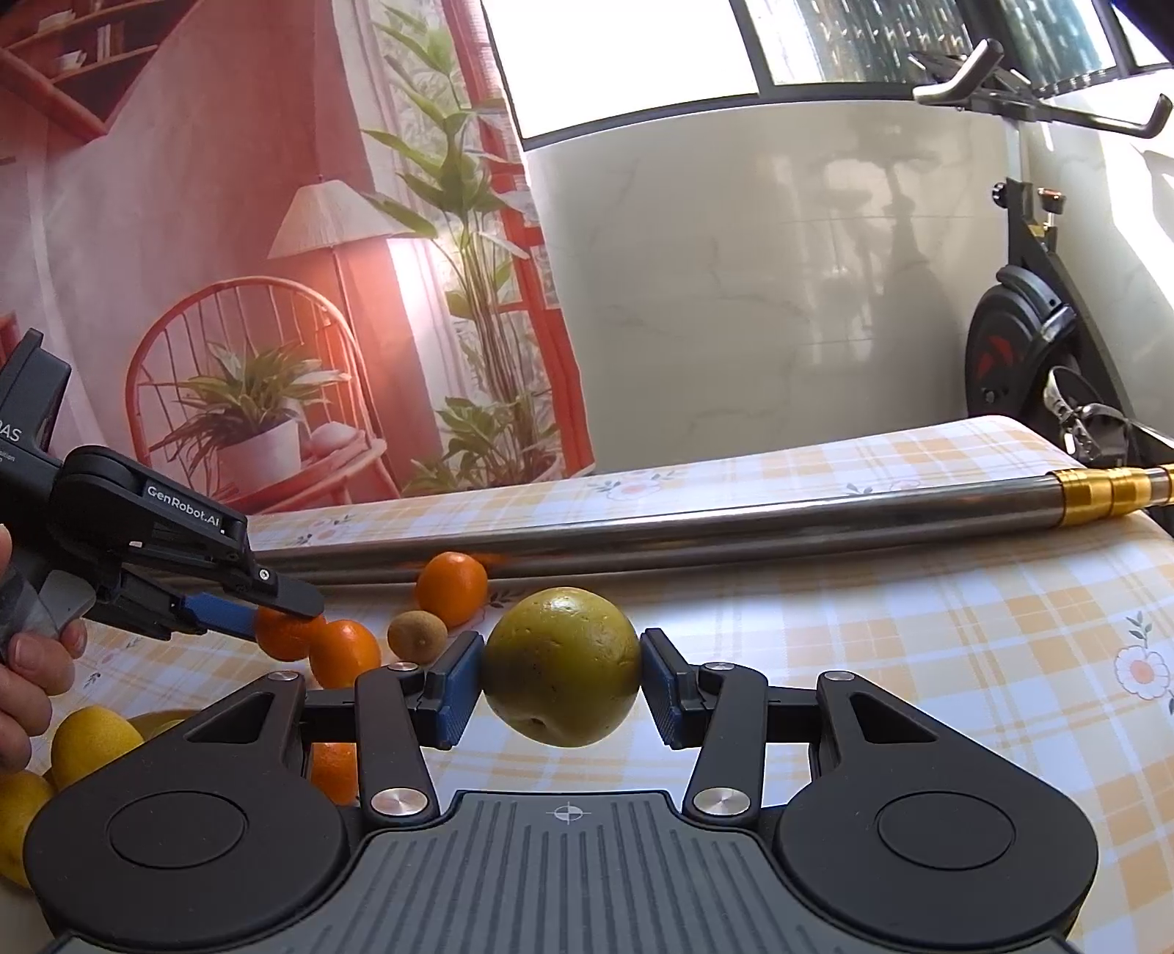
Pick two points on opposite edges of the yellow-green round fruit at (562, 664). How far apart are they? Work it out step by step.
Real size: about 3.8 cm
Edge pixels: (531, 738), (594, 593)
Apparent size = sqrt((594 - 531)^2 + (738 - 593)^2) = 158 px
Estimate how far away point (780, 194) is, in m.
1.038
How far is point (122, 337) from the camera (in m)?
0.562
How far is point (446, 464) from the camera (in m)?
1.016
